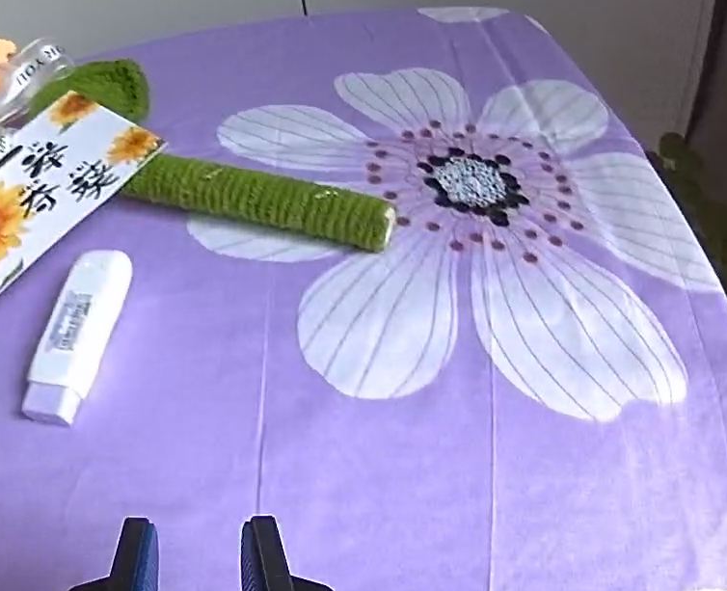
- Estimate the true distance between the spot at pixel (97, 414) and the spot at pixel (328, 472).
1. 9.0 centimetres 2. 19.2 centimetres
- 1.
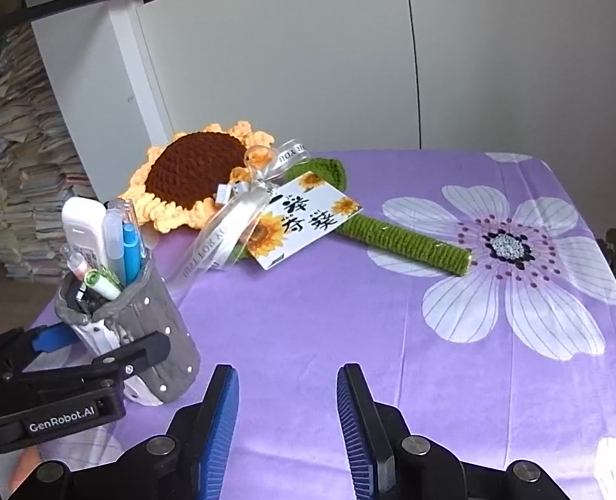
- Estimate the true distance between the spot at pixel (403, 143) and the spot at pixel (409, 335).
1. 53.5 centimetres 2. 31.4 centimetres 3. 18.4 centimetres 4. 10.8 centimetres
- 1.
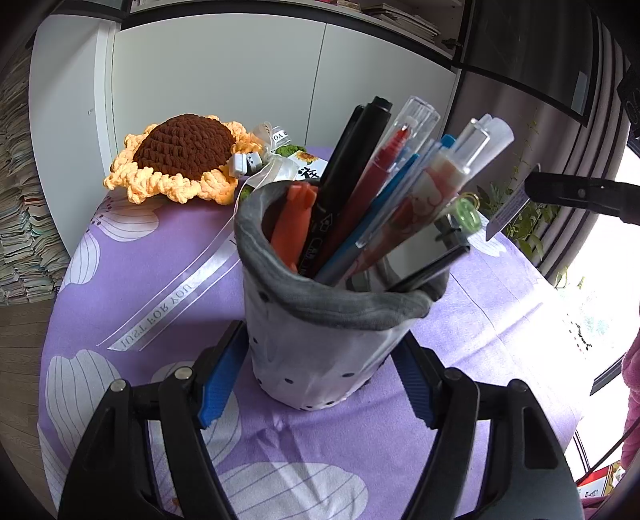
- Estimate the true distance between the spot at pixel (255, 365) and the spot at pixel (163, 143).
1. 24.3 centimetres 2. 12.1 centimetres
- 1.
